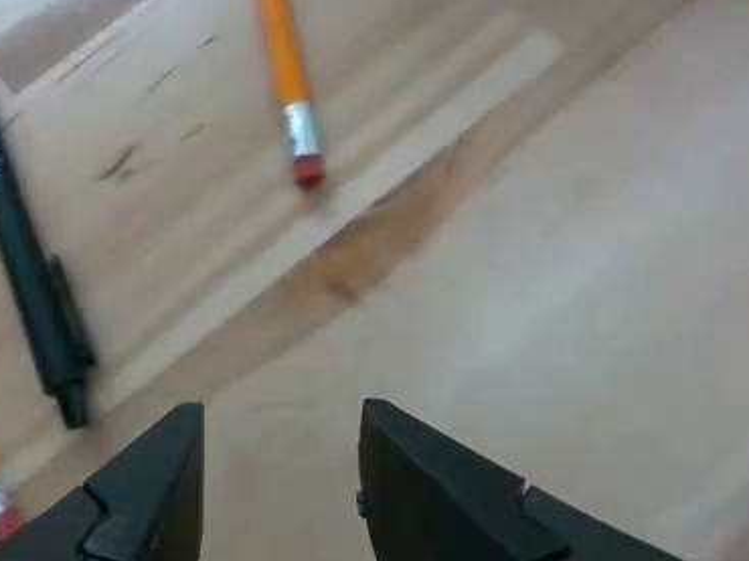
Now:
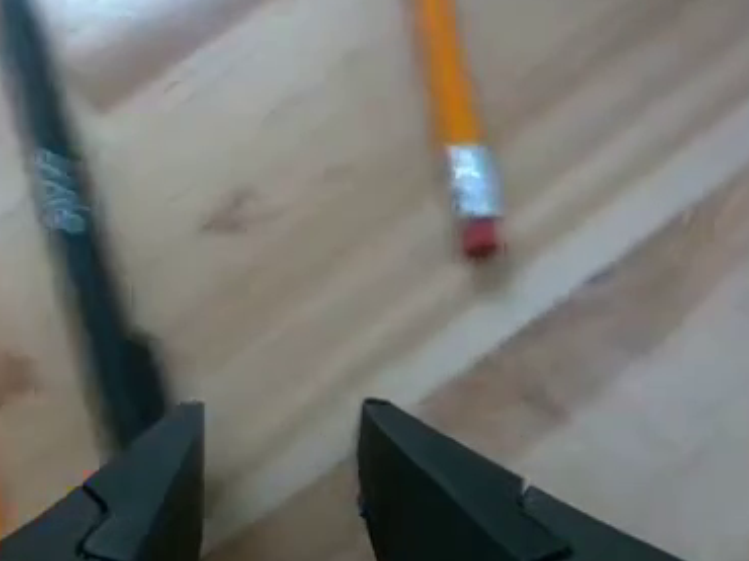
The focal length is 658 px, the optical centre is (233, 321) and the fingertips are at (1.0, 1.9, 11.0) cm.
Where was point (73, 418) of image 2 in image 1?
[2, 325]
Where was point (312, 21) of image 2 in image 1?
[182, 13]
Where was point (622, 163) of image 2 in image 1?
[405, 113]
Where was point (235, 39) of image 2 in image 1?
[124, 28]
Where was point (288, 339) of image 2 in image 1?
[162, 256]
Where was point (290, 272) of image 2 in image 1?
[165, 206]
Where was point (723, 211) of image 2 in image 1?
[470, 147]
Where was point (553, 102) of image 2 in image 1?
[360, 69]
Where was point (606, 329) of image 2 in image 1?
[386, 236]
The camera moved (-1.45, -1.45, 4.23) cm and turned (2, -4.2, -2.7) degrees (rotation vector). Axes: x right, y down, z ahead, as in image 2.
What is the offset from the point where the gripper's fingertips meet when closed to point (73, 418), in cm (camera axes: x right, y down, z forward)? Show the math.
In image 1: (2, 325)
Lens distortion: small
With the camera's turn undone = (2, 325) rotated by (-2, 4.2, 2.7) degrees = (54, 338)
Disparity in y = 338 - 418 = -80 px
Pixels from centre = 338 - 321 = 17 px
Depth = (focal length * move down - pixels from centre * move ahead) / disparity = (658 * (-1.45) - 17 * 4.23) / (-80) = (-954.1 - 71.91) / (-80) = -1026.01 / (-80) = 12.8 cm
Right of the camera = (x - centre x) * depth / focal length = (73 - 233) * 12.8 / 658 = -3.1 cm
Down from the camera = (y - centre y) * depth / focal length = (418 - 321) * 12.8 / 658 = 1.9 cm
Offset = (right, down, depth) - fingertips = (-3.1, 1.9, 12.8) - (1.0, 1.9, 11.0) = (-4.1, 0.0, 1.8) cm
Between the fingers? no
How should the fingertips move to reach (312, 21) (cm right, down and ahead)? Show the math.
In image 1: (182, 13)
Lens distortion: small
With the camera's turn undone = (182, 13) rotated by (-2, 4.2, 2.7) degrees = (244, 40)
Disparity in x = 244 - 312 = -68 px
Pixels from centre = 244 - 233 = 11 px
Depth = (focal length * move right - pixels from centre * move ahead) / disparity = (658 * (-1.45) - 11 * 4.23) / (-68) = (-954.1 - 46.53) / (-68) = -1000.63 / (-68) = 14.7 cm
Right of the camera = (x - centre x) * depth / focal length = (312 - 233) * 14.7 / 658 = 1.8 cm
Down from the camera = (y - centre y) * depth / focal length = (21 - 321) * 14.7 / 658 = -6.7 cm
Offset = (right, down, depth) - fingertips = (1.8, -6.7, 14.7) - (1.0, 1.9, 11.0) = (0.8, -8.6, 3.7) cm
Between the fingers? no
